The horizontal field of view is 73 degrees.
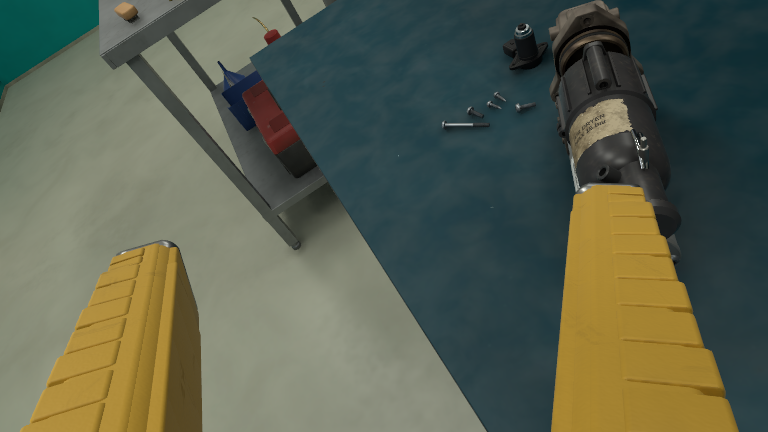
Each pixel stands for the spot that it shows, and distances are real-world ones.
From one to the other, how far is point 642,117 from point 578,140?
0.131ft

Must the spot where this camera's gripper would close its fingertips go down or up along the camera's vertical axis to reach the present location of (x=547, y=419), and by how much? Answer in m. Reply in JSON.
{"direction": "down", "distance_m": 0.134}

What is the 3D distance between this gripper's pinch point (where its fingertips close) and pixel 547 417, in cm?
27.5

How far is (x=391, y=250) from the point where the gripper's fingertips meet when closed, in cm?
37.1

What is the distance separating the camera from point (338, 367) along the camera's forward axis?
1440 mm

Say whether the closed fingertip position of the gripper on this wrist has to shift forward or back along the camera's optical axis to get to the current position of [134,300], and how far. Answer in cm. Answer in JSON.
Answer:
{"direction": "back", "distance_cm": 4.2}

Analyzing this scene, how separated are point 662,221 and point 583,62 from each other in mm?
147

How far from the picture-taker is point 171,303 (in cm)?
12.7

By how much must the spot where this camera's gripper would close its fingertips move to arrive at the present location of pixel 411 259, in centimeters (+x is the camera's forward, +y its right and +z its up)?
(35.2, 2.9, -3.2)

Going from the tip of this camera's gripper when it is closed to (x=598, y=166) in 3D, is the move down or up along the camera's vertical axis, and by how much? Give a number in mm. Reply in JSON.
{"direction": "up", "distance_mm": 42}

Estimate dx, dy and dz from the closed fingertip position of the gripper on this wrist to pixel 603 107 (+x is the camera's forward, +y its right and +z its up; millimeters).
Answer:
(172, 145, 82)

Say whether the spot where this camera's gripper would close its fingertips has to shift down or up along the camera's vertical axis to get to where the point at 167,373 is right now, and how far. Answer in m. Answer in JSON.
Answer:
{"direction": "down", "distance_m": 0.018}

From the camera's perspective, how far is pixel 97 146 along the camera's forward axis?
307.4 centimetres

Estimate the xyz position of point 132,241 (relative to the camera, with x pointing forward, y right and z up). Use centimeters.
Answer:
(226.7, -109.0, -11.1)

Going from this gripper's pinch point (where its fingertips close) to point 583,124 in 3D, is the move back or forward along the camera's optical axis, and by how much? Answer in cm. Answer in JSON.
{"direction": "forward", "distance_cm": 17.7}

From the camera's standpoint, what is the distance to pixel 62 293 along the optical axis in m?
2.228

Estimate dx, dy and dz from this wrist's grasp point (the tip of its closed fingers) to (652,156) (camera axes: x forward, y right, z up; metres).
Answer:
(0.140, 0.160, 0.047)

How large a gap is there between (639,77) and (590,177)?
0.090m

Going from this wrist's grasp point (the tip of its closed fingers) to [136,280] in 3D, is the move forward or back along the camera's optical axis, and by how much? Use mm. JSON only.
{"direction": "back", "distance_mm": 31}

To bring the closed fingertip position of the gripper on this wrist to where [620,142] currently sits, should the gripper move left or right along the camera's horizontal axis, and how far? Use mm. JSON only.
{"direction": "right", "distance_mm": 144}
